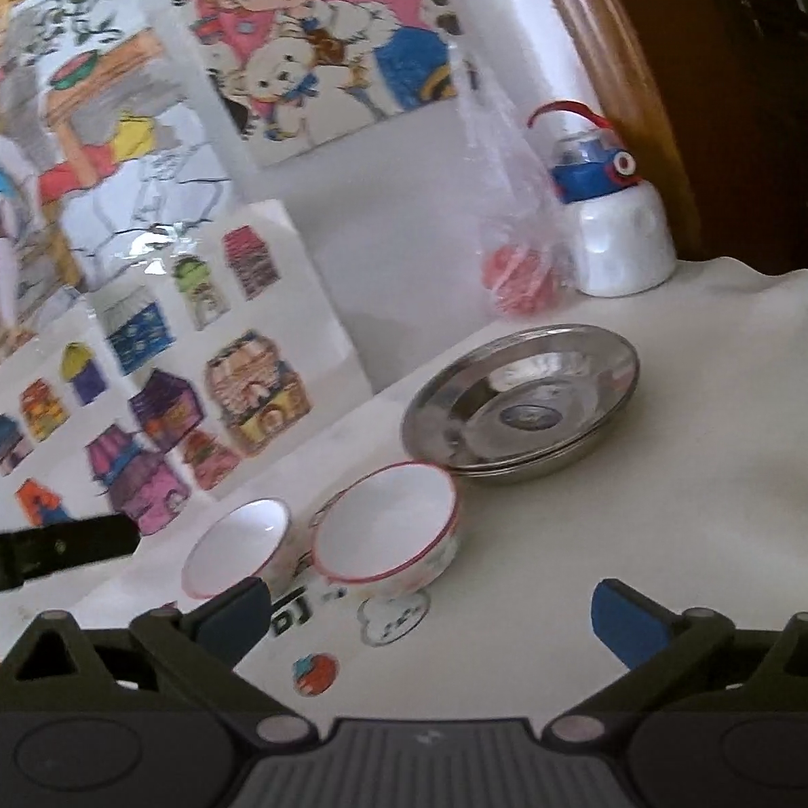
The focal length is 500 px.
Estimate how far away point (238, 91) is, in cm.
32.6
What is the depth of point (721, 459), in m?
0.238
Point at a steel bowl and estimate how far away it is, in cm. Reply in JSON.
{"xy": [528, 398], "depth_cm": 35.1}
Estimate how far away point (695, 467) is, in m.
0.243
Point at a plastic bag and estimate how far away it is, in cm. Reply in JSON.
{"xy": [517, 208], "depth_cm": 38.6}
